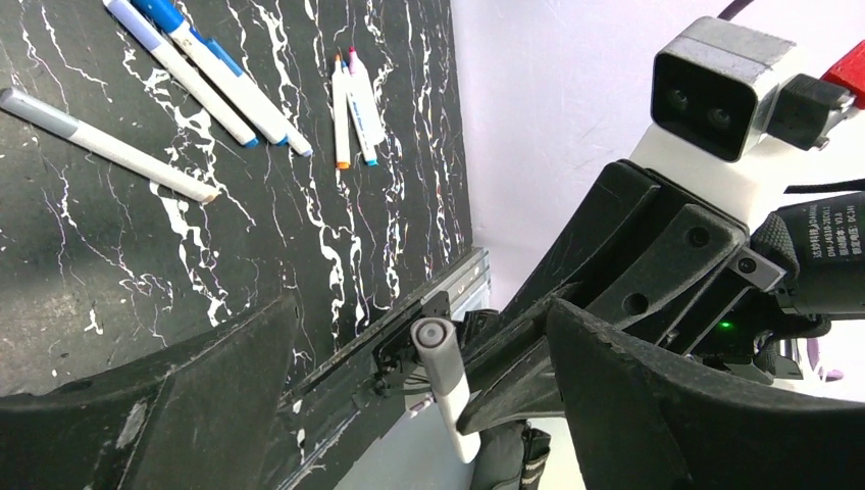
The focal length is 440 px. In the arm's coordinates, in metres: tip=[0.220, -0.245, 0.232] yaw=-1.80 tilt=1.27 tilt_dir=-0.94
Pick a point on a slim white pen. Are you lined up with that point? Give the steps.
Slim white pen: pixel (28, 107)
Spot straight below the gripper: (69, 272)
Gap right in the picture ~ -0.017 m
Gap up in the picture ~ 0.087 m
Picture right, in the arm's axes = (cos(yaw), sin(yaw)) = (cos(-1.80), sin(-1.80)) = (-0.227, -0.974)
Picture up, in the arm's axes = (-sin(yaw), cos(yaw)) = (0.974, -0.227)
Move = gap right * picture right + gap up * picture up = -0.017 * (-0.227, -0.974) + 0.087 * (0.974, -0.227) = (0.089, -0.003) m
Goal = tip + move = (0.220, -0.245) + (0.089, -0.003) = (0.309, -0.248) m
Distance to move = sqrt(0.089**2 + (-0.003)**2) = 0.089 m
Lined up (within 0.02 m)? 0.089 >= 0.02, so no
